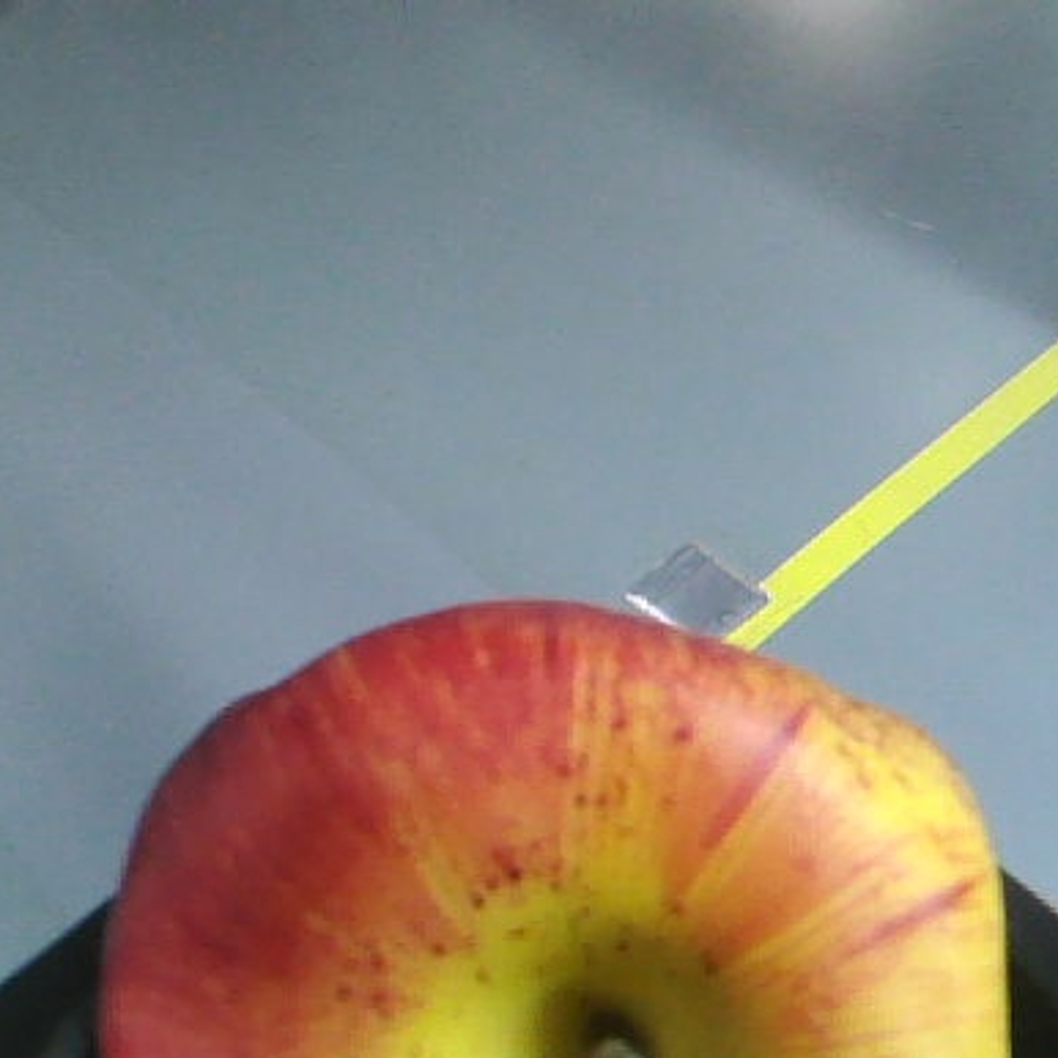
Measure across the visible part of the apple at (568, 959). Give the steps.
True size: about 6.3 cm
Endpoints: (108, 959), (1004, 959)
Size in the image = 1004 - 108 = 896 px
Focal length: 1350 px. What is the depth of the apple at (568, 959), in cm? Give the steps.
Distance = focal length * true size / size in the image = 1350 * 6.3 / 896 = 9.5 cm
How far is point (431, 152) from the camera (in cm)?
199.3
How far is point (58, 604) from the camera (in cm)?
150.3
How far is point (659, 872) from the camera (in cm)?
9.3
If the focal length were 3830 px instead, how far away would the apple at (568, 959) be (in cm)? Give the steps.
Distance = focal length * true size / size in the image = 3830 * 6.3 / 896 = 26.9 cm
